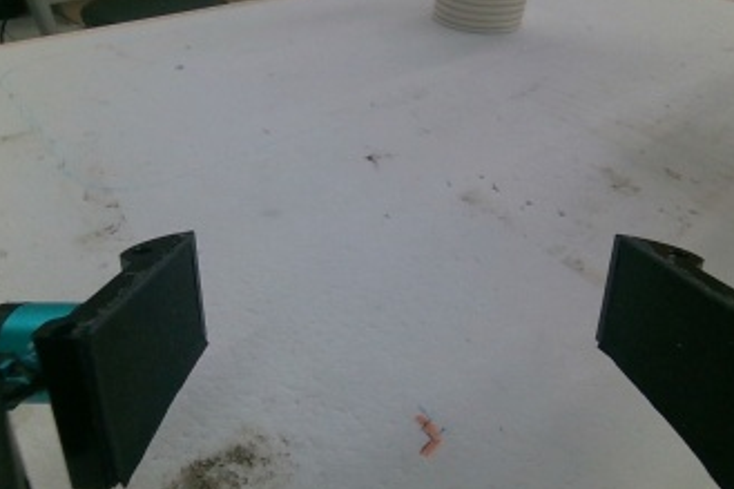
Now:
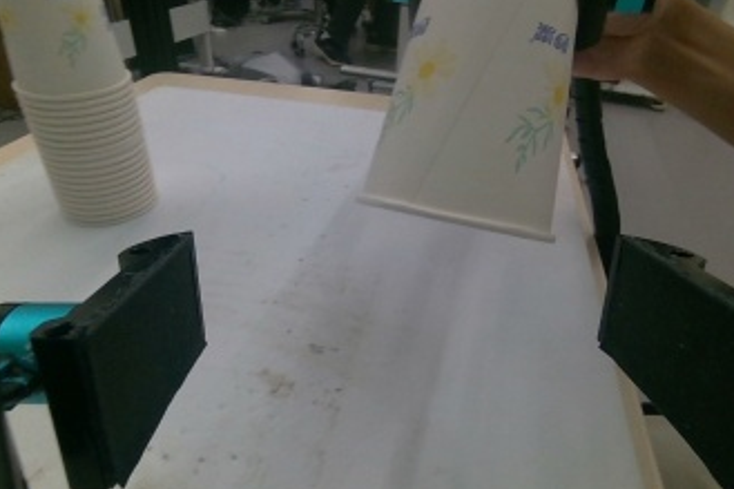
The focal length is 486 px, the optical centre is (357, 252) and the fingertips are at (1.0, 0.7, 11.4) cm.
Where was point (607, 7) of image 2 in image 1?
out of view
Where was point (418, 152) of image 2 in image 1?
out of view
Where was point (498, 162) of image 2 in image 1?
out of view
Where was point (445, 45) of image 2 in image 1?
out of view
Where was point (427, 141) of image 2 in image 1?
out of view
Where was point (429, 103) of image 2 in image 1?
out of view
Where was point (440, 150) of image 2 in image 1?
out of view
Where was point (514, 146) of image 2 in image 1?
out of view
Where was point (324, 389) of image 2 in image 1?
[675, 205]
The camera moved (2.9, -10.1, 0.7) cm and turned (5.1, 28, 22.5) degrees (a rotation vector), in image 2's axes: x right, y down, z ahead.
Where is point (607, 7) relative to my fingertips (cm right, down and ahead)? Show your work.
Match in image 1: out of view, so can't triangulate
Depth by eye ≈ 16.3 cm
Right of the camera = (x - centre x) · depth / focal length = (607 - 357) · 16.3 / 486 = 8.4 cm
Down from the camera = (y - centre y) · depth / focal length = (7 - 252) · 16.3 / 486 = -8.2 cm
Offset = (right, down, depth) - fingertips = (8.4, -8.2, 16.3) - (1.0, 0.7, 11.4) = (7.4, -8.9, 4.9) cm
Between the fingers? no
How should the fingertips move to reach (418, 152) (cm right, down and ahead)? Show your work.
Match in image 1: out of view, so can't triangulate
Depth by eye ≈ 15.6 cm
Right of the camera = (x - centre x) · depth / focal length = (418 - 357) · 15.6 / 486 = 2.0 cm
Down from the camera = (y - centre y) · depth / focal length = (152 - 252) · 15.6 / 486 = -3.2 cm
Offset = (right, down, depth) - fingertips = (2.0, -3.2, 15.6) - (1.0, 0.7, 11.4) = (1.0, -3.9, 4.2) cm
Between the fingers? no
